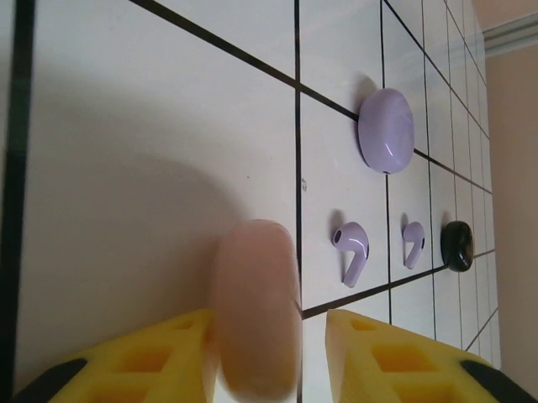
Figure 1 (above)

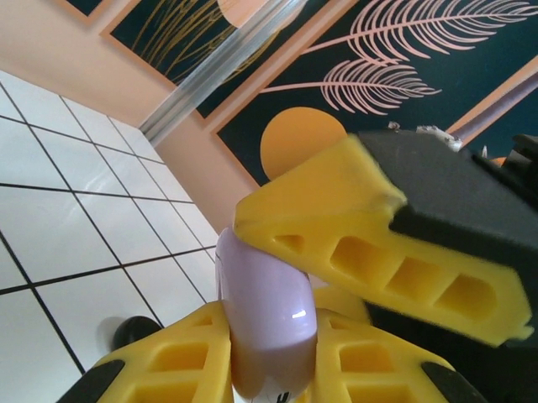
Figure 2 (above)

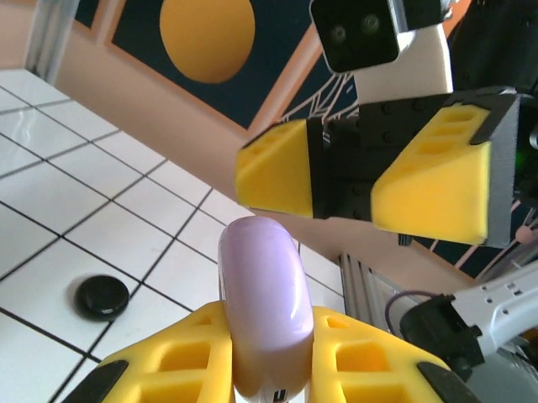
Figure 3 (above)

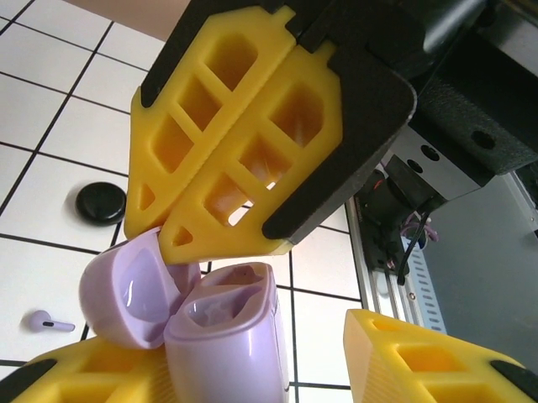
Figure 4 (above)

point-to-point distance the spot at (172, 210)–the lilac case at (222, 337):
3.6 cm
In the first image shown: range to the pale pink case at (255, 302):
8.3 cm
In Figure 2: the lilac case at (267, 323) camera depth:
6.9 cm
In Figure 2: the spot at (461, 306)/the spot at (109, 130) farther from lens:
The spot at (109, 130)
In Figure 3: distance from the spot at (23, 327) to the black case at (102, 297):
6.2 cm
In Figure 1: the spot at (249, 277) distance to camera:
8.3 cm
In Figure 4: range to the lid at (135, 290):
6.6 cm
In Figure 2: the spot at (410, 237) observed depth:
6.2 cm
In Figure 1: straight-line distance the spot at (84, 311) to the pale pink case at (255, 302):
4.0 cm
